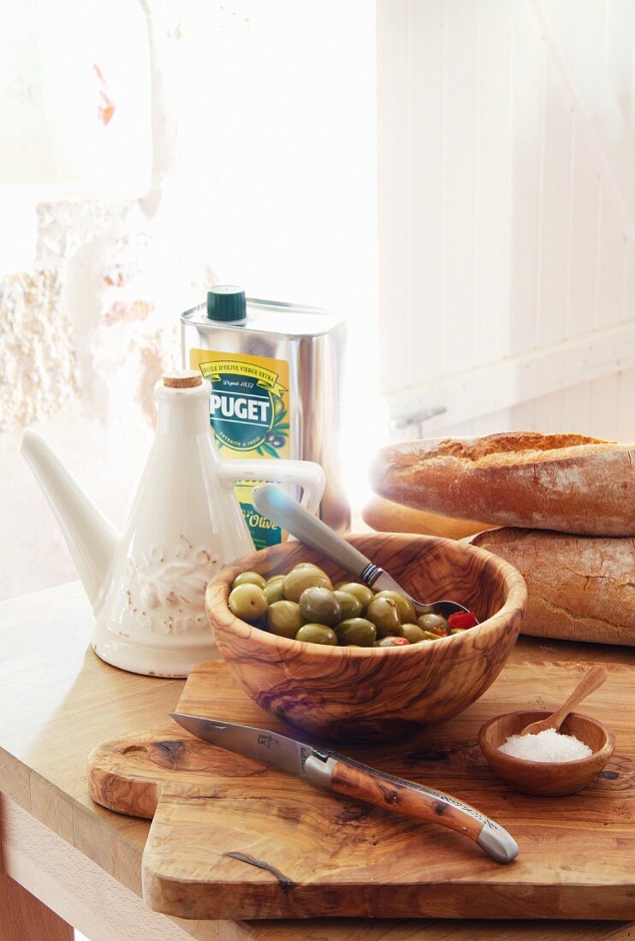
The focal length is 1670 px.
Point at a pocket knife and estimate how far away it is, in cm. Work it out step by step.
Location: (356, 780)
Edge pixels: (172, 713), (517, 845)
Size in the image = sqrt((517 - 172)**2 + (845 - 713)**2) = 369 px
Real size ~ 19.3 cm
Distance from the camera = focal length * real size / size in the image = 1670 * 19.3 / 369 = 87.3 cm
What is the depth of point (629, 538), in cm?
109.1
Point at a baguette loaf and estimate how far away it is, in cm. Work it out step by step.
Location: (416, 520)
Edge pixels: (362, 511), (489, 528)
Size in the image = sqrt((489 - 362)**2 + (528 - 511)**2) = 128 px
Real size ~ 9.2 cm
Distance from the camera = focal length * real size / size in the image = 1670 * 9.2 / 128 = 120.0 cm
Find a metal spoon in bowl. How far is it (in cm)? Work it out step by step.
Location: (335, 546)
Edge pixels: (253, 491), (448, 615)
Size in the image = sqrt((448 - 253)**2 + (615 - 491)**2) = 231 px
Real size ~ 13.9 cm
Distance from the camera = focal length * real size / size in the image = 1670 * 13.9 / 231 = 100.5 cm
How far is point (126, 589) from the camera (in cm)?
105.2
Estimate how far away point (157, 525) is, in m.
1.04
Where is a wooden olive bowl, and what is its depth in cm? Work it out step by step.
Location: (377, 671)
Edge pixels: (230, 668), (521, 618)
Size in the image = sqrt((521 - 230)**2 + (668 - 618)**2) = 295 px
Real size ~ 15.9 cm
Distance from the camera = focal length * real size / size in the image = 1670 * 15.9 / 295 = 90.0 cm
